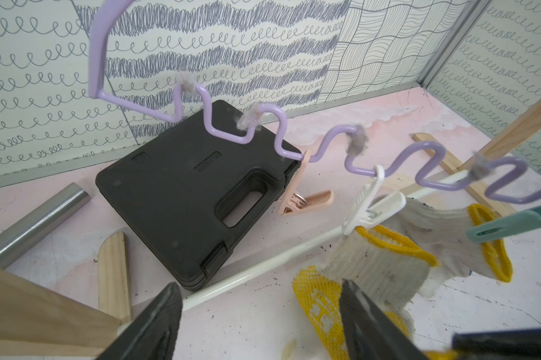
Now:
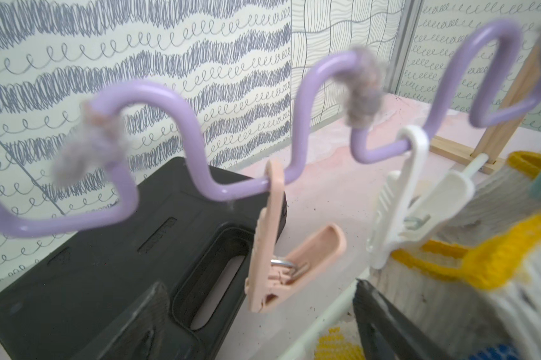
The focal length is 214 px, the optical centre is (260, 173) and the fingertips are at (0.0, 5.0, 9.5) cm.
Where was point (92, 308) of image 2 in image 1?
[167, 197]
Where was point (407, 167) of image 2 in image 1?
[373, 184]
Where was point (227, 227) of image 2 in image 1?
[257, 170]
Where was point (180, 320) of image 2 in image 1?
[219, 219]
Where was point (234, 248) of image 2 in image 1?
[255, 186]
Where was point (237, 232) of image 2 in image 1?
[262, 175]
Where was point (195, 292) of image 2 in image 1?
[227, 206]
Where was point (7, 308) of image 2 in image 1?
[111, 181]
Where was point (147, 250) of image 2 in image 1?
[201, 170]
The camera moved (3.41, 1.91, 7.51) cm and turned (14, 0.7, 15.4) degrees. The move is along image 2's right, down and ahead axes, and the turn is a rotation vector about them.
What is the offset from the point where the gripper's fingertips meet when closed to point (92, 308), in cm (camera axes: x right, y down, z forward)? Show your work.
In image 1: (167, 197)
Lens distortion: small
Without the rotation = (167, 197) rotated by (-14, -0.7, -15.4) degrees = (175, 279)
Parallax in x = 175 - 92 = 83 px
Pixels from centre = 175 - 260 = -85 px
Depth = (focal length * move right - pixels from centre * move ahead) / parallax = (214 * 3.41 - (-85) * 7.51) / 83 = (729.74 - (-638.35)) / 83 = 1368.09 / 83 = 16.5 cm
Right of the camera ~ -12.9 cm
Down from the camera ~ 9.8 cm
From the fingertips = (right, down, depth) - fingertips = (-12.9, 9.8, 16.5) - (0.0, 5.0, 9.5) = (-12.9, 4.8, 7.0) cm
Would closing now pinch that exact spot? no
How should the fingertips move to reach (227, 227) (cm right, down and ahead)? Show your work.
In image 1: (257, 170)
Lens distortion: small
Without the rotation = (257, 170) rotated by (-14, -0.7, -15.4) degrees = (261, 224)
Parallax in x = 261 - 227 = 34 px
Pixels from centre = 261 - 260 = 1 px
Depth = (focal length * move right - pixels from centre * move ahead) / parallax = (214 * 3.41 - 1 * 7.51) / 34 = (729.74 - 7.51) / 34 = 722.23 / 34 = 21.2 cm
Right of the camera ~ -3.2 cm
Down from the camera ~ 5.1 cm
From the fingertips = (right, down, depth) - fingertips = (-3.2, 5.1, 21.2) - (0.0, 5.0, 9.5) = (-3.2, 0.1, 11.7) cm
Would closing now pinch that exact spot? no
